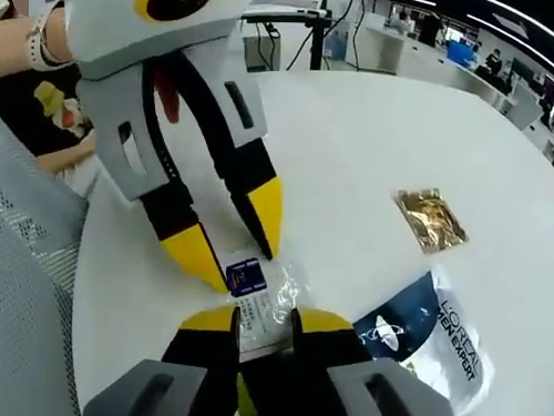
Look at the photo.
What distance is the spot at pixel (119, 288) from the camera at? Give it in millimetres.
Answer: 124mm
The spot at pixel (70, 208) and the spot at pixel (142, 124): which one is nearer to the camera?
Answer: The spot at pixel (142, 124)
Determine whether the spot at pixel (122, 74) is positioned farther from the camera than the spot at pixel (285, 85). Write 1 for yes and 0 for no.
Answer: 0
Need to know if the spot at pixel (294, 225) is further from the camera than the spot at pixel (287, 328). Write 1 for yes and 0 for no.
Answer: 1
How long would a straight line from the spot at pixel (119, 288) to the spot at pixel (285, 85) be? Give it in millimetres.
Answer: 360mm
